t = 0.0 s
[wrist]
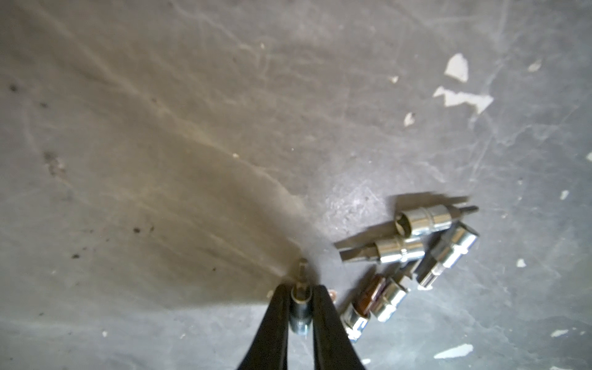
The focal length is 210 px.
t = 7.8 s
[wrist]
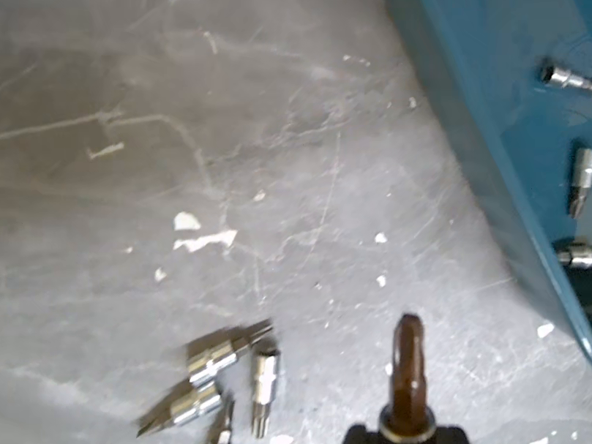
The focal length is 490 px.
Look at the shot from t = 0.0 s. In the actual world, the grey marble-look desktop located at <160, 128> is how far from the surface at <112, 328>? Approximately 9.0cm
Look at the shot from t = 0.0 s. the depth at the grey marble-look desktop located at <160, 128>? Approximately 6.6cm
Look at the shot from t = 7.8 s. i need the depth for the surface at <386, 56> Approximately 21.4cm
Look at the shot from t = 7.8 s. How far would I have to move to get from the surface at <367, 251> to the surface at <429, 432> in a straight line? Approximately 13.6cm
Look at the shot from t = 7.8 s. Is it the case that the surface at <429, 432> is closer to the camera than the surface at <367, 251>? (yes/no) Yes
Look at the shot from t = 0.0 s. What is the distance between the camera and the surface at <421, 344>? Approximately 12.5cm
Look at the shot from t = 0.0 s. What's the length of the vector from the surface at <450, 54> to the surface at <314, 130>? Approximately 5.1cm
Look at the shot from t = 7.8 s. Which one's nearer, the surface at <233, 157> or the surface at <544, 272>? The surface at <544, 272>
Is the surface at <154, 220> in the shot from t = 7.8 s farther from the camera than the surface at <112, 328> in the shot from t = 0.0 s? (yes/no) Yes
